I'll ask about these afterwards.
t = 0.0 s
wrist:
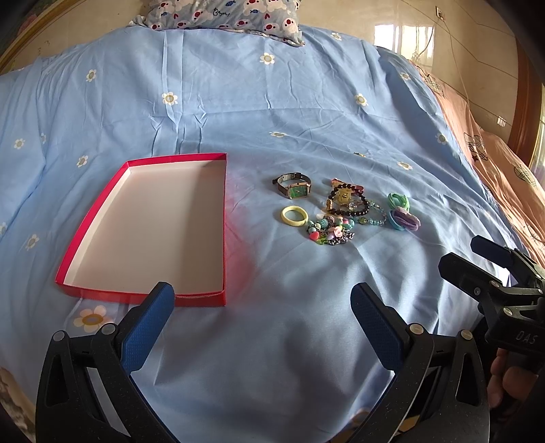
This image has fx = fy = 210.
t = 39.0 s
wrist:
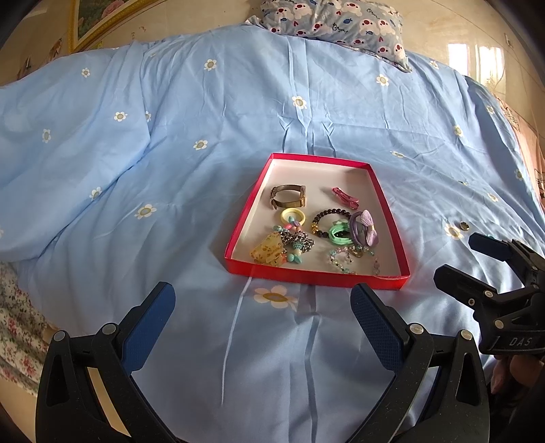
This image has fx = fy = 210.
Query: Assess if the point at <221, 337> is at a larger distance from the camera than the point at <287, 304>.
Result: No
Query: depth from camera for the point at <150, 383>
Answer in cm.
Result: 13.0cm
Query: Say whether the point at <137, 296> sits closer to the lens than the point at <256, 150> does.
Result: Yes
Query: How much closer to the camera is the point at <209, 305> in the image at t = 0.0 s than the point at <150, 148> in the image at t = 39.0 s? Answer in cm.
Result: 46.3cm
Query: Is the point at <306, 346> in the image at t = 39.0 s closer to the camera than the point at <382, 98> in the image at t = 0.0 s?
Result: Yes
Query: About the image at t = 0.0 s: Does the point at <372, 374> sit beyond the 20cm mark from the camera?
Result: No
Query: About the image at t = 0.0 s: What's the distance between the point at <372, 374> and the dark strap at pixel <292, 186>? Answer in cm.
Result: 26.7cm
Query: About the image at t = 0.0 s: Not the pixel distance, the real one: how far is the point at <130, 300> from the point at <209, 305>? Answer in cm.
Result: 8.2cm
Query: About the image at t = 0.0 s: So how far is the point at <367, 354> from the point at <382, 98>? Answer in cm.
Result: 78.3cm
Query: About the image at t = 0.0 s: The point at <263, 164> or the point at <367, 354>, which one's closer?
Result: The point at <367, 354>
